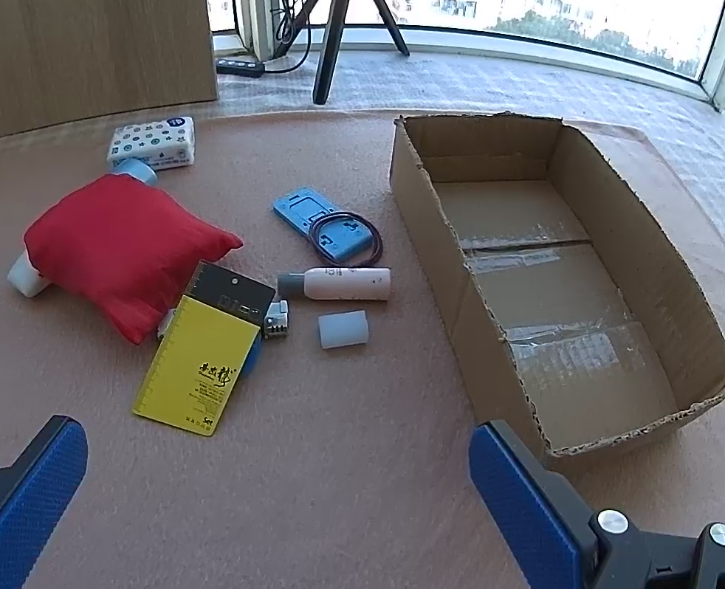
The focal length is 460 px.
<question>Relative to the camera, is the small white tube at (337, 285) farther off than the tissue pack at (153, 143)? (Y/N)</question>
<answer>N</answer>
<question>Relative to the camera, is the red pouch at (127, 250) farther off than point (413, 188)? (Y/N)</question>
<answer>N</answer>
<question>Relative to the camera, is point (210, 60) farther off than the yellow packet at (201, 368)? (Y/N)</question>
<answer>Y</answer>
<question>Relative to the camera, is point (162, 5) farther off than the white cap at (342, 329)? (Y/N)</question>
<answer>Y</answer>
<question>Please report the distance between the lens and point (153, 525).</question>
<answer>I'd estimate 19.1 centimetres.</answer>
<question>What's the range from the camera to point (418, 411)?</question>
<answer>Looks like 24.8 centimetres.</answer>
